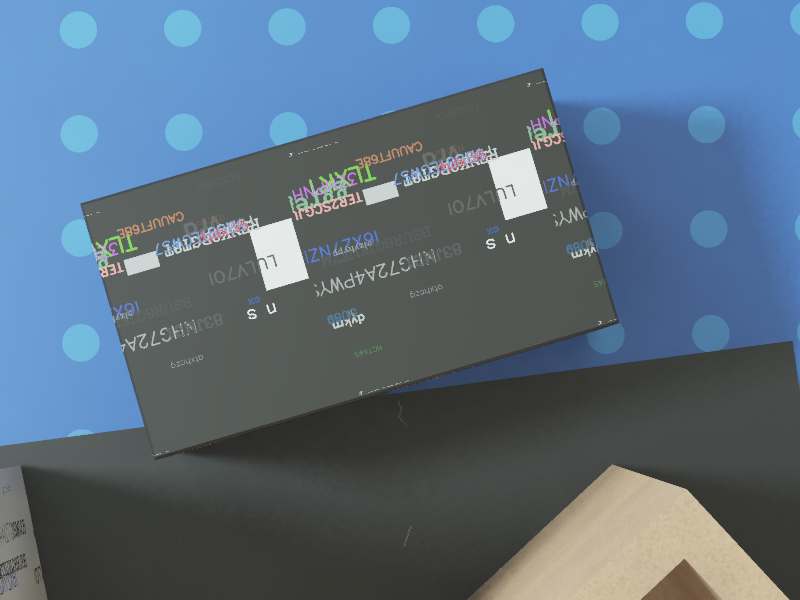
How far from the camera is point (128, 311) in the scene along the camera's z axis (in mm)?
587

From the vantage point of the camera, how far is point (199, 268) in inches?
23.12

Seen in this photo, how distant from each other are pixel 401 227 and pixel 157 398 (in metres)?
0.081

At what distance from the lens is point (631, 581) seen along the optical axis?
48.1cm

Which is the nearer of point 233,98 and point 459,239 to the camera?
point 459,239

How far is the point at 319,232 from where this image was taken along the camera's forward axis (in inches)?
23.13

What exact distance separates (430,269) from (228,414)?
0.221 feet

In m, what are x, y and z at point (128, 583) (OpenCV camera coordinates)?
(-0.082, 0.085, 0.650)

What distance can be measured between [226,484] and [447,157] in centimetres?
13.1

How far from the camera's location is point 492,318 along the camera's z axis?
58.7 cm

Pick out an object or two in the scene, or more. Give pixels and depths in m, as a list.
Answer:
- box (349, 264): 0.587 m

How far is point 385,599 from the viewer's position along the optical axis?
2.132ft

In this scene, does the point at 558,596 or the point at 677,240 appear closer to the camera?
the point at 558,596

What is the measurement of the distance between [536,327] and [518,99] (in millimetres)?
62

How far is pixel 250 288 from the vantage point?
1.926 feet

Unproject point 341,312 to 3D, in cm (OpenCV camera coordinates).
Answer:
(-1.6, 0.3, 58.7)

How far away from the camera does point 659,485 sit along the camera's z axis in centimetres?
52.4
